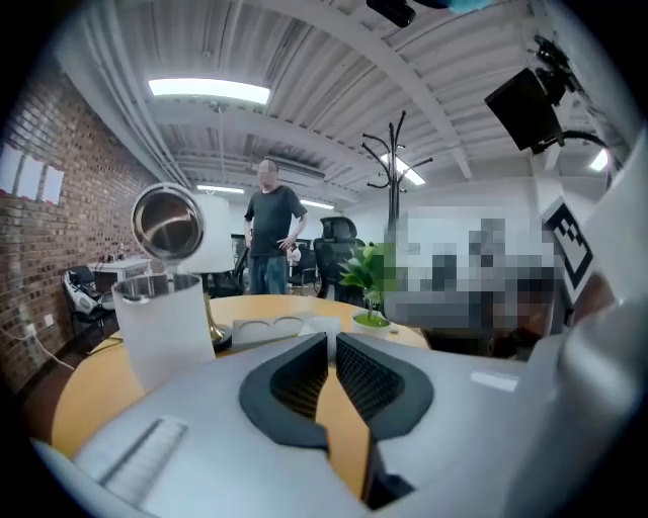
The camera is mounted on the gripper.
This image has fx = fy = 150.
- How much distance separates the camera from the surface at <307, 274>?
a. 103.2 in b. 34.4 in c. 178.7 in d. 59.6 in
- a. 103.2 in
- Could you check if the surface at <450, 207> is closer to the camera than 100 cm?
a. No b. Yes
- a. No
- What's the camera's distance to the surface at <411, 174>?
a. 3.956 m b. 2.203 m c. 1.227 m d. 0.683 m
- b. 2.203 m
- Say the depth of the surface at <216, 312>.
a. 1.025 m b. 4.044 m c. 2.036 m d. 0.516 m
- d. 0.516 m
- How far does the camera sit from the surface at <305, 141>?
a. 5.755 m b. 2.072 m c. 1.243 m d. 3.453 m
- b. 2.072 m
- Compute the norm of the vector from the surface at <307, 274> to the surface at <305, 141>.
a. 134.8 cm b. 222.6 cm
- b. 222.6 cm
